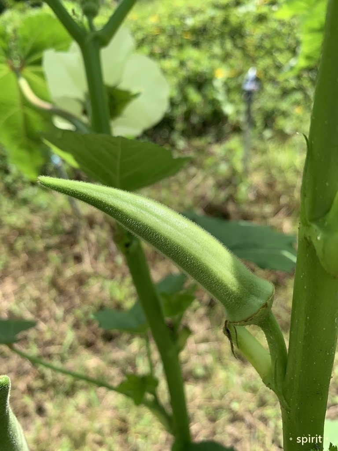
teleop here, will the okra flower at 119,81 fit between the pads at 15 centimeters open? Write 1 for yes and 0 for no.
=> 1
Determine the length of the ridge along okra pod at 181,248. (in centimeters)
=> About 11.3 centimeters
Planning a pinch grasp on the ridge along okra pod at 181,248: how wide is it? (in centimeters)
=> About 1.8 centimeters
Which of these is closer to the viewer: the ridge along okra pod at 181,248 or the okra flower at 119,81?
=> The ridge along okra pod
